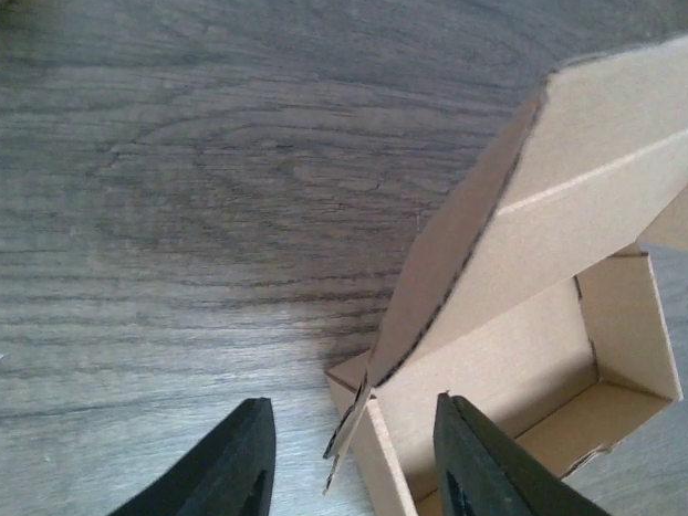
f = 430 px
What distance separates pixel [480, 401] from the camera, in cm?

24.9

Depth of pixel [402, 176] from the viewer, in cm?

23.8

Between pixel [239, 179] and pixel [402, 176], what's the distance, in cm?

8.8

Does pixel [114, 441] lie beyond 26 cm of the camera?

nope

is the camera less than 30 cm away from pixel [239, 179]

yep

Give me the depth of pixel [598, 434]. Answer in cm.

23.7

